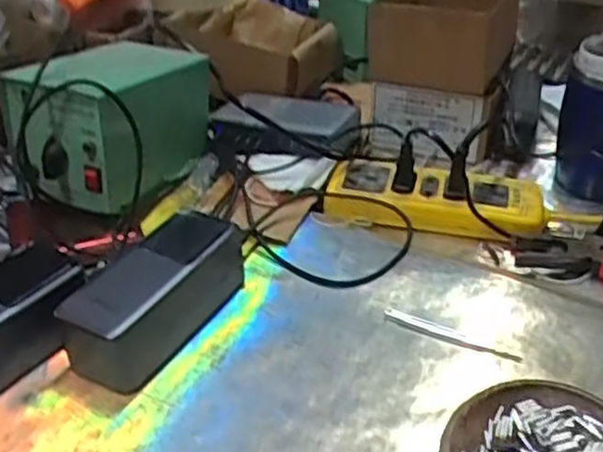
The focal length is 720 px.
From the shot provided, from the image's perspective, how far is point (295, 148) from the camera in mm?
620

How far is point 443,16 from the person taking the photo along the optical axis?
0.601 meters

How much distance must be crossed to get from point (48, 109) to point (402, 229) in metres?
0.283

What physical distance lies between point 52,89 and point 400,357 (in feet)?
1.011

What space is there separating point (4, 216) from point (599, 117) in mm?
509

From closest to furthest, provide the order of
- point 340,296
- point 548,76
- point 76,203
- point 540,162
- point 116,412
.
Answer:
1. point 116,412
2. point 340,296
3. point 76,203
4. point 540,162
5. point 548,76

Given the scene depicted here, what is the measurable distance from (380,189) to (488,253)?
10.1 cm

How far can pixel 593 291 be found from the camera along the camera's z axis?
518 millimetres

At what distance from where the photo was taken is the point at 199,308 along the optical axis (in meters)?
0.487

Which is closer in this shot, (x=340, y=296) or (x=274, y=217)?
(x=340, y=296)

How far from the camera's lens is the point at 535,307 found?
19.27 inches

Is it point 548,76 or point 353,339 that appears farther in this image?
point 548,76

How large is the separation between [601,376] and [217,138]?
0.380 meters

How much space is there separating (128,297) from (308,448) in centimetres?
14.1

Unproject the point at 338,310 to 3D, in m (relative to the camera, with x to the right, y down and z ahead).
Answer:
(0.026, 0.059, 0.498)

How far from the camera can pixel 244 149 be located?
0.630 metres

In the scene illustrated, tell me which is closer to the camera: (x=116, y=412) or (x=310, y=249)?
(x=116, y=412)

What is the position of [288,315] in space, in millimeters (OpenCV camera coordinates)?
(-9, 61, 493)

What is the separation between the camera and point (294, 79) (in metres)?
0.698

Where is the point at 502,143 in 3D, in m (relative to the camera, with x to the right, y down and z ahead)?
(0.173, -0.071, 0.614)

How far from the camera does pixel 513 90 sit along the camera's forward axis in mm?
637

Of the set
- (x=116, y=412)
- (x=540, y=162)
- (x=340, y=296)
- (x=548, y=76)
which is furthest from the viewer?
(x=548, y=76)

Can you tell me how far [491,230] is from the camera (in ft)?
1.856
